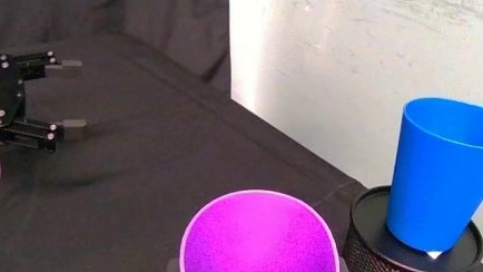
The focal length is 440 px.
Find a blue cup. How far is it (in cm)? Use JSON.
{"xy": [455, 144], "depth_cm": 22.8}
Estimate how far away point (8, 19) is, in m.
0.781
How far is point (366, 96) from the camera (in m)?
0.804
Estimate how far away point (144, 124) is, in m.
0.579
